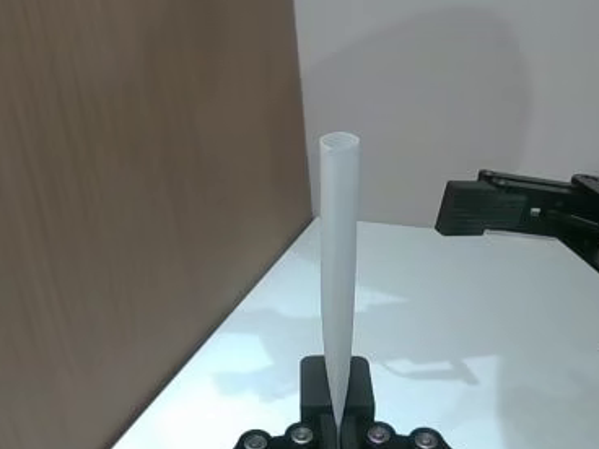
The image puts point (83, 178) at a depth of 17 in.
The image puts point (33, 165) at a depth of 16 in.
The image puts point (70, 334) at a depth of 18 in.
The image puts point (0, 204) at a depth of 15 in.
